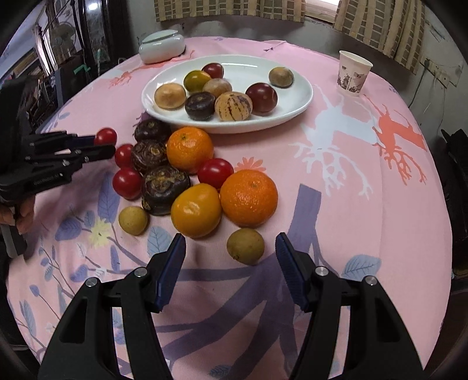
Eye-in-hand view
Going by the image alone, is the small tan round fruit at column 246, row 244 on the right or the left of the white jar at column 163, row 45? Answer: right
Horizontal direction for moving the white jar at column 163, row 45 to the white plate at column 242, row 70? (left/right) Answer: right
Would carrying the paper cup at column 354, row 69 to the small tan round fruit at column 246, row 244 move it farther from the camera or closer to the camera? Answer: closer
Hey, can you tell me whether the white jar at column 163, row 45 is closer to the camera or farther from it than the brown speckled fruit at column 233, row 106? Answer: farther
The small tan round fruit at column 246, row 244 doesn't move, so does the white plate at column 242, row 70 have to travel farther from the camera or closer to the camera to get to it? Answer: closer
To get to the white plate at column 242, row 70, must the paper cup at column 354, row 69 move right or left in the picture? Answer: left
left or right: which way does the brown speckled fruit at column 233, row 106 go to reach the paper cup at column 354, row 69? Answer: right
